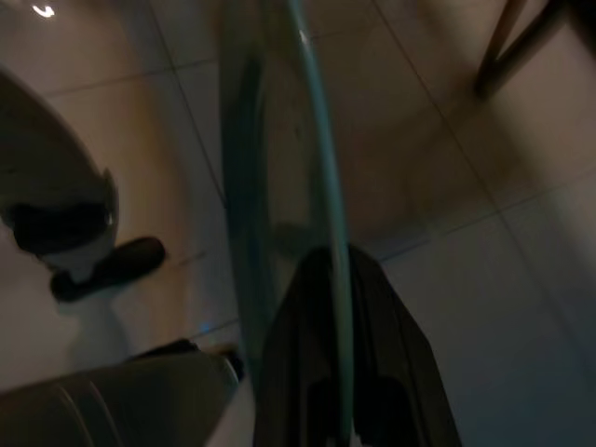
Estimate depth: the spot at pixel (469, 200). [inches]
It's about 33.8 in away.
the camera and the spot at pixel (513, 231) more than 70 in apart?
No
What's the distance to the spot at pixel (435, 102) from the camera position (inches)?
It's roughly 36.8 in from the lens.
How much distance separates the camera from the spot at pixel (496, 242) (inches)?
The depth is 32.9 in.
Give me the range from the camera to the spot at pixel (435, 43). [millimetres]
Somewhere near 1007 mm.
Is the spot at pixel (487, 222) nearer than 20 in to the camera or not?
No
